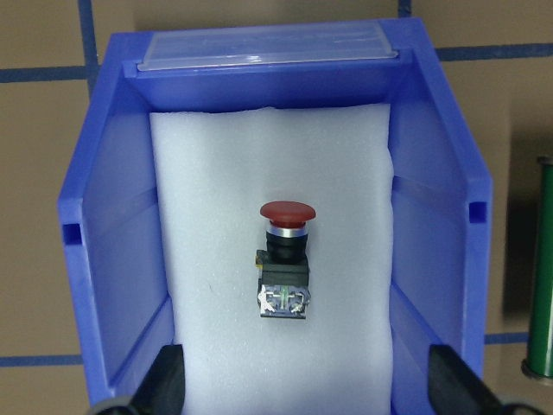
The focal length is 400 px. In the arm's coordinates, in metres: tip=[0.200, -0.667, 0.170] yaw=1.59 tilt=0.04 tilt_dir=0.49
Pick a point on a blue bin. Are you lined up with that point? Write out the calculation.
Blue bin: at (287, 67)
Going straight down, the gripper lands at: (295, 268)
Offset right in the image ≈ -0.005 m
Offset up in the image ≈ 0.130 m
Image right, in the arm's axes = (cos(yaw), sin(yaw)) = (cos(1.59), sin(1.59)) = (-0.019, 1.000)
Image up, in the arm's axes = (-sin(yaw), cos(yaw)) = (-1.000, -0.019)
Move = offset right × image right + offset up × image up = -0.005 × (-0.019, 1.000) + 0.130 × (-1.000, -0.019) = (-0.130, -0.007) m
New position = tip + move = (0.200, -0.667) + (-0.130, -0.007) = (0.070, -0.674) m
Length of the move = √((-0.130)² + (-0.007)²) = 0.130 m
Lined up (within 0.02 m)? 0.130 ≥ 0.02, so no
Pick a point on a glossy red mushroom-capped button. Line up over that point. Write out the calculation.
Glossy red mushroom-capped button: at (290, 215)
Going straight down, the gripper lands at: (295, 268)
Offset right in the image ≈ -0.003 m
Offset up in the image ≈ 0.037 m
Image right, in the arm's axes = (cos(yaw), sin(yaw)) = (cos(1.59), sin(1.59)) = (-0.019, 1.000)
Image up, in the arm's axes = (-sin(yaw), cos(yaw)) = (-1.000, -0.019)
Move = offset right × image right + offset up × image up = -0.003 × (-0.019, 1.000) + 0.037 × (-1.000, -0.019) = (-0.037, -0.004) m
New position = tip + move = (0.200, -0.667) + (-0.037, -0.004) = (0.163, -0.671) m
Length of the move = √((-0.037)² + (-0.004)²) = 0.037 m
Lined up to begin with (within 0.02 m)? 0.037 ≥ 0.02, so no
